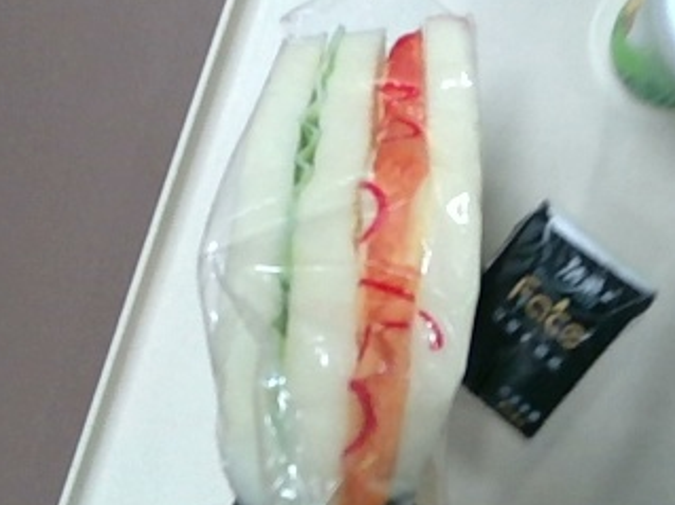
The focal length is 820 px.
<question>Less than 20 cm from the camera: is that where pixel column 193, row 146 is?</question>
<answer>no</answer>
<question>Any black packet in view?</question>
<answer>yes</answer>
